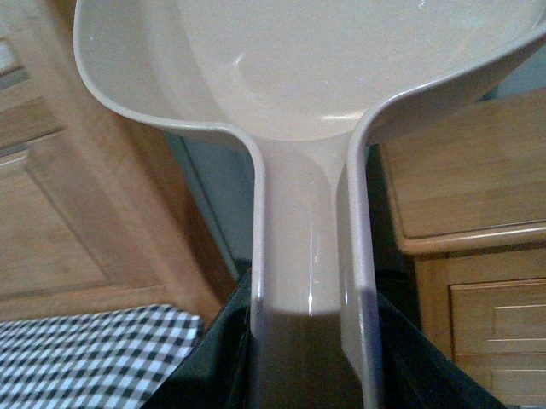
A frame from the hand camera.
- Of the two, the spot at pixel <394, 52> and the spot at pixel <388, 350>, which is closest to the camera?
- The spot at pixel <388, 350>.
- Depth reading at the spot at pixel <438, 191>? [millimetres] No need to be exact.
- 477 millimeters.
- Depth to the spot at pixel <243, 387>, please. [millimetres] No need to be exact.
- 71 millimeters.
